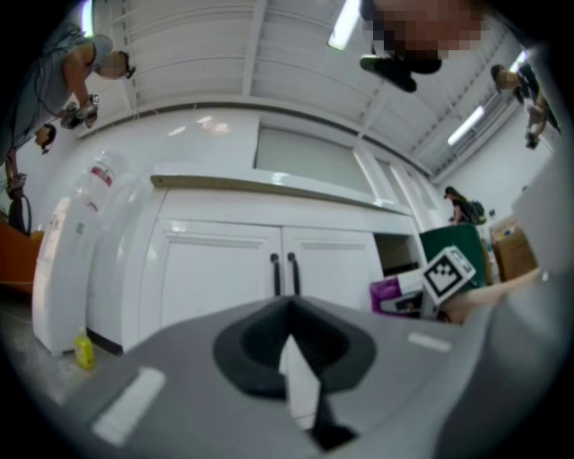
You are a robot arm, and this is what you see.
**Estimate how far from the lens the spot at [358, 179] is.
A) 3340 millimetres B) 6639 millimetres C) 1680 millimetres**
C

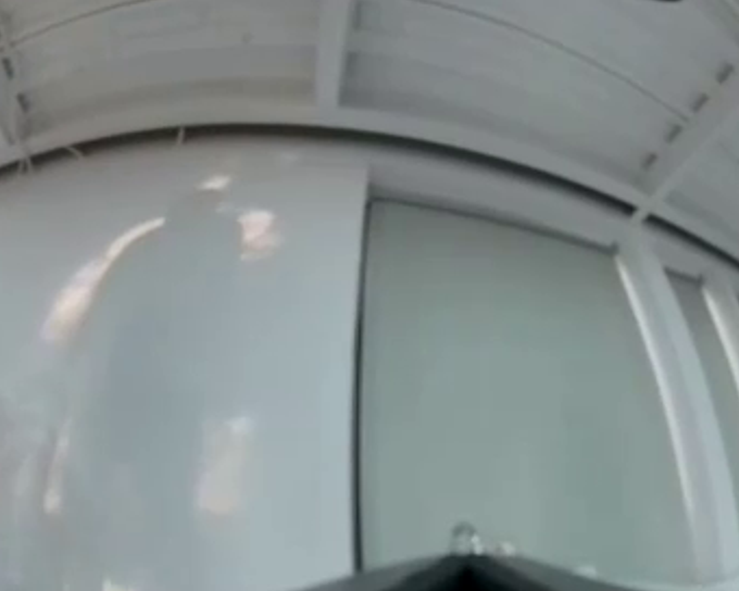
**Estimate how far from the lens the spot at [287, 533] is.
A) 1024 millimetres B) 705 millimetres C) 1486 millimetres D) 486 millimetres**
B

